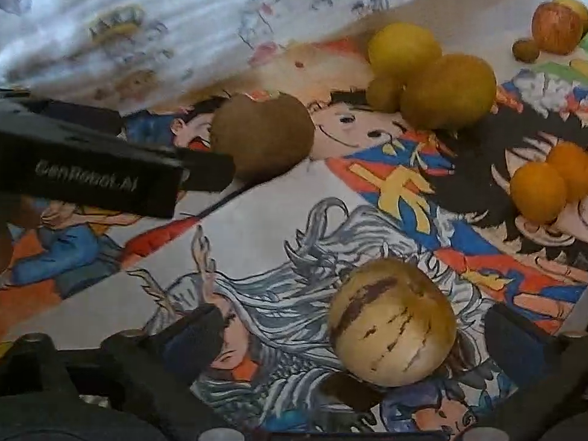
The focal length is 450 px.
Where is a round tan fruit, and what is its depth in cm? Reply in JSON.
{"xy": [391, 320], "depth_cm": 14.6}
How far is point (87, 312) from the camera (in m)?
0.181
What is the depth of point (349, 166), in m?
0.270
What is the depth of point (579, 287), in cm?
20.7
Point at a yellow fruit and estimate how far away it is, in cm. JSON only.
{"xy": [404, 47], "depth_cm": 35.0}
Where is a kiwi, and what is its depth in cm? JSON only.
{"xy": [266, 137], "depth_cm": 24.5}
